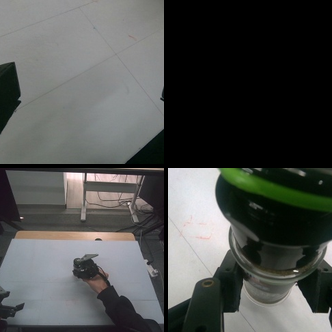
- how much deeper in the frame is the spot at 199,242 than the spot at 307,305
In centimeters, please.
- About 4.8 cm.
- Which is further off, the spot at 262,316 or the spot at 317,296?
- The spot at 262,316.
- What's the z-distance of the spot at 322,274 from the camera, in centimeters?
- About 6.7 cm.
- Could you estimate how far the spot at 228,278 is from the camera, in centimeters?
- About 6.8 cm.
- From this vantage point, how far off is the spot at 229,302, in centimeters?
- About 7.0 cm.
